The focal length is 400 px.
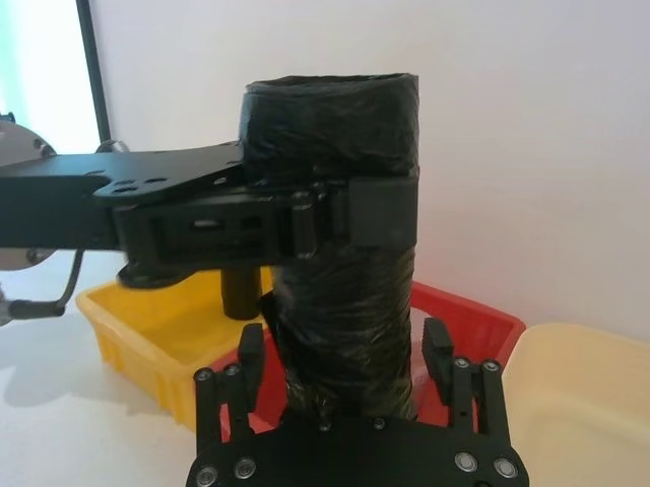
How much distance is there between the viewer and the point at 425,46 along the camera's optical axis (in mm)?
410

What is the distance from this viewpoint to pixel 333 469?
0.338 ft

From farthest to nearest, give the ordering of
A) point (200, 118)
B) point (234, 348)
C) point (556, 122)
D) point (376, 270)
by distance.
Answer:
1. point (200, 118)
2. point (556, 122)
3. point (234, 348)
4. point (376, 270)

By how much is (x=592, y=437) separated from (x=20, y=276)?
71.4 cm

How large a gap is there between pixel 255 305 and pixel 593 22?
42.6cm

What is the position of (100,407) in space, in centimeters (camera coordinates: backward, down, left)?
(-35.0, 14.5, 20.1)

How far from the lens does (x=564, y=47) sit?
0.34 m

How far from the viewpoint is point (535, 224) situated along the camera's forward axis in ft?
1.32

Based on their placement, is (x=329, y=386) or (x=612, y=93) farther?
(x=612, y=93)

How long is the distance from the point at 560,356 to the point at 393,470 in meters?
0.33

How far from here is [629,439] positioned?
32.9 cm

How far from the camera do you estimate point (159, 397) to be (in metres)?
0.34

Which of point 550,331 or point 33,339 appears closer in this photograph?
point 550,331

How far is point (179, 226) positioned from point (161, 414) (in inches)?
12.03

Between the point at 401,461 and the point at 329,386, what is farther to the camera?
the point at 329,386

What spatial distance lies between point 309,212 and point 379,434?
65 millimetres

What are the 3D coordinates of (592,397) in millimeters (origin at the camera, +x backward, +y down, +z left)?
(-354, 138, -238)

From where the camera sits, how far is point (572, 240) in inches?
15.22

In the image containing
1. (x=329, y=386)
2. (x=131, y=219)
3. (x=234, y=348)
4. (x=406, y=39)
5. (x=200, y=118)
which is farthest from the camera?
(x=200, y=118)

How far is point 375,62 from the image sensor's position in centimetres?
44.5

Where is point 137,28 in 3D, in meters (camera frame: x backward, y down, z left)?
(-0.661, -0.360, 0.317)

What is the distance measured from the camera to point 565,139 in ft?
1.19

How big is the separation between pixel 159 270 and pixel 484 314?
352 millimetres
